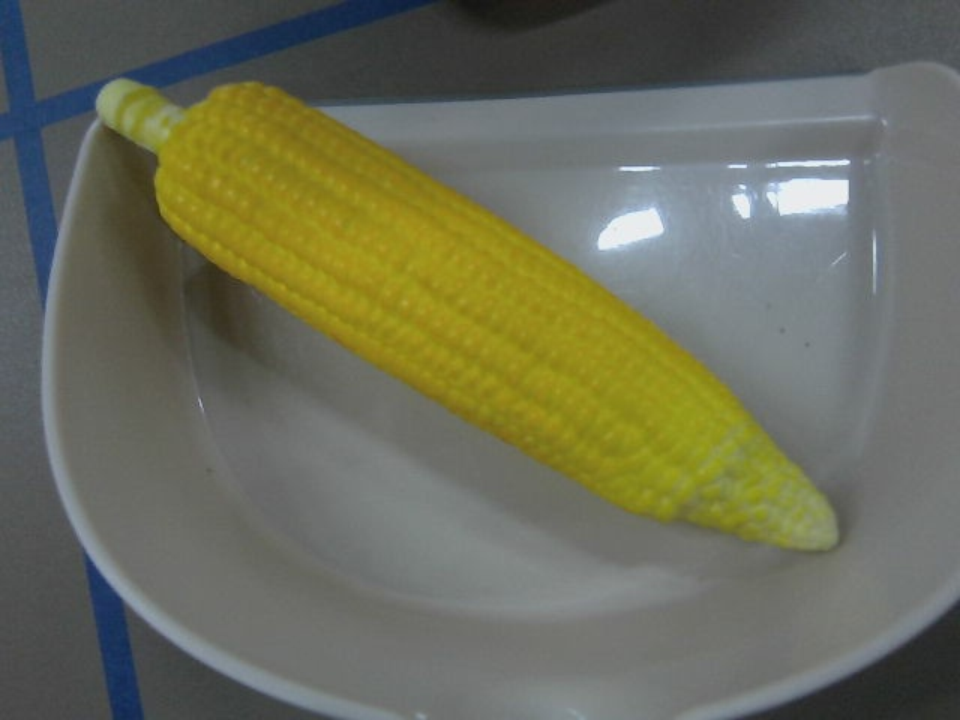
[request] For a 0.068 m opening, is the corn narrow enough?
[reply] yes
